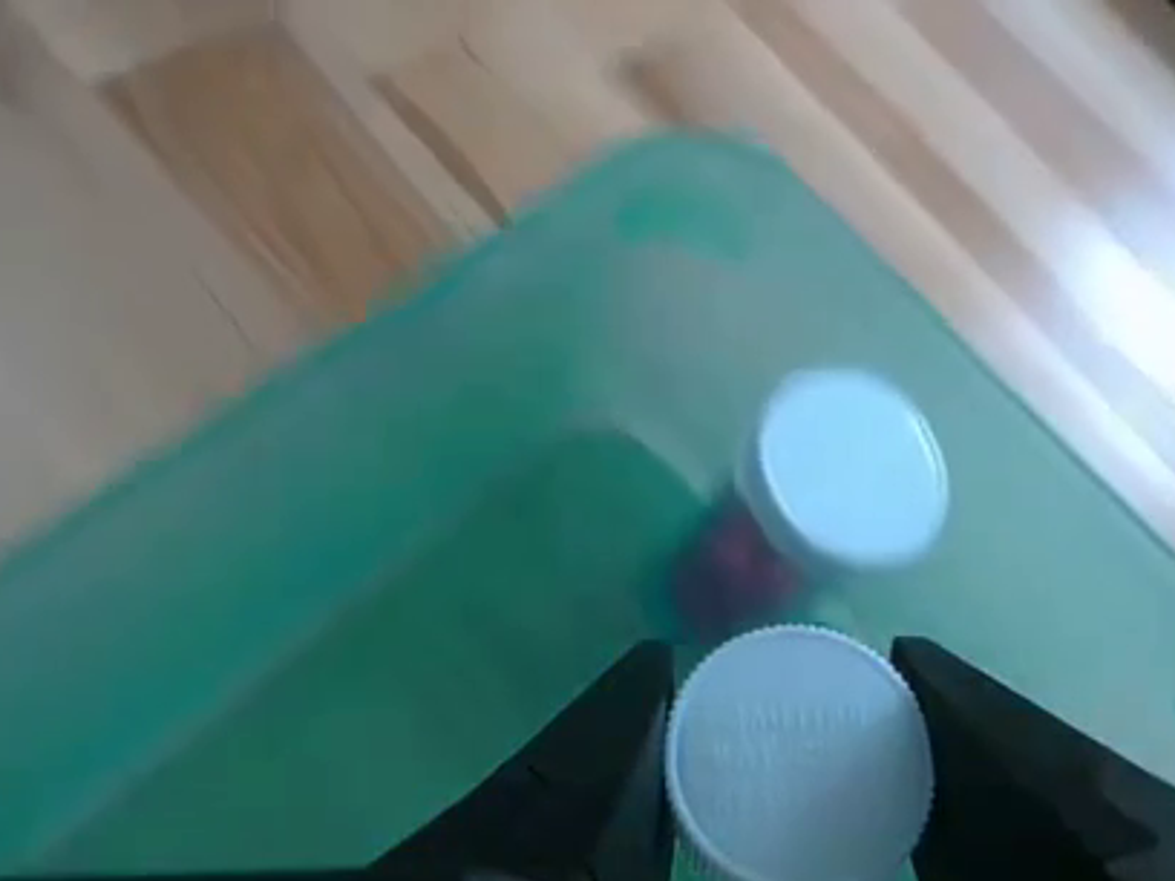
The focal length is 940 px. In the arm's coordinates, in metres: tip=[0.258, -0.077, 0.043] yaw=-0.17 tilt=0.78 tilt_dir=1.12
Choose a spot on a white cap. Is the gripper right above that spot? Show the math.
White cap: at (802, 724)
Where the gripper would land: (799, 680)
Offset right in the image ~ -0.006 m
Offset up in the image ~ -0.008 m
Image right, in the arm's axes = (cos(yaw), sin(yaw)) = (cos(-0.17), sin(-0.17)) = (0.986, -0.169)
Image up, in the arm's axes = (-sin(yaw), cos(yaw)) = (0.169, 0.986)
Move = offset right * image right + offset up * image up = -0.006 * (0.986, -0.169) + (-0.008) * (0.169, 0.986) = (-0.007, -0.007) m
Target = tip + move = (0.258, -0.077) + (-0.007, -0.007) = (0.251, -0.084) m
Length of the move = sqrt((-0.007)**2 + (-0.007)**2) = 0.010 m
Lined up (within 0.02 m)? 0.010 < 0.02, so yes
